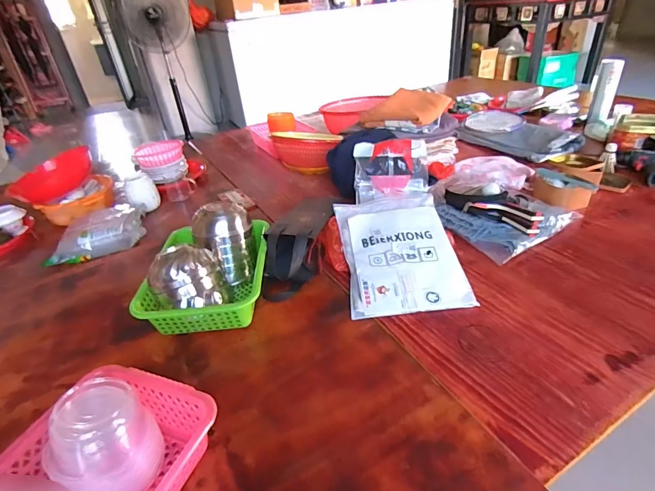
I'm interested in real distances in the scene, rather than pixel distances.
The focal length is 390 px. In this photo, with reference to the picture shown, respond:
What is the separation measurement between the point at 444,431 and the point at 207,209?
566mm

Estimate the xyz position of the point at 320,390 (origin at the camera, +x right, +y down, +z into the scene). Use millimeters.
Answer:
(-10, 219, 582)

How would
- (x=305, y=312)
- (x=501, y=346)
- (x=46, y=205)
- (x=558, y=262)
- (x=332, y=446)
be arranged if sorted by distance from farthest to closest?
(x=46, y=205)
(x=558, y=262)
(x=305, y=312)
(x=501, y=346)
(x=332, y=446)

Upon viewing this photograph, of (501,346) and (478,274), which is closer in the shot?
(501,346)

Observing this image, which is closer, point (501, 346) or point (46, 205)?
point (501, 346)

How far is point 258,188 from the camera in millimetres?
1271

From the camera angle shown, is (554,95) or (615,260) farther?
(554,95)

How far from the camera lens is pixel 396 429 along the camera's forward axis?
51.6 cm

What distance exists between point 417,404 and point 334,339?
0.572ft

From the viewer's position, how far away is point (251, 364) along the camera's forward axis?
24.98 inches

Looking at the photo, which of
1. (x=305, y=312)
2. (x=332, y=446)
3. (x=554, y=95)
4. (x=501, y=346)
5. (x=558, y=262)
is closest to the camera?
(x=332, y=446)

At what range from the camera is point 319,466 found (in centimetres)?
48.4

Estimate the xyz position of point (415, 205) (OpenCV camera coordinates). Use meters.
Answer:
(0.201, -0.091, 0.878)

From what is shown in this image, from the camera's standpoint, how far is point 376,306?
70.2 cm

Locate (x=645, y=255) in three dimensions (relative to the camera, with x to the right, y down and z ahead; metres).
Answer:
(0.663, 0.020, 0.803)

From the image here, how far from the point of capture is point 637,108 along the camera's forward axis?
55.97 inches

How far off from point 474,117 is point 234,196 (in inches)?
37.07

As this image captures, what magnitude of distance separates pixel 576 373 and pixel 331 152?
762mm

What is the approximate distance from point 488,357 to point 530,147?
3.098ft

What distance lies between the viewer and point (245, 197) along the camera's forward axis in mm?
1176

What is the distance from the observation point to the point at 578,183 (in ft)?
3.158

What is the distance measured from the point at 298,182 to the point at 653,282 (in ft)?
3.120

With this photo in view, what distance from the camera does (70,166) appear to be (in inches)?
44.73
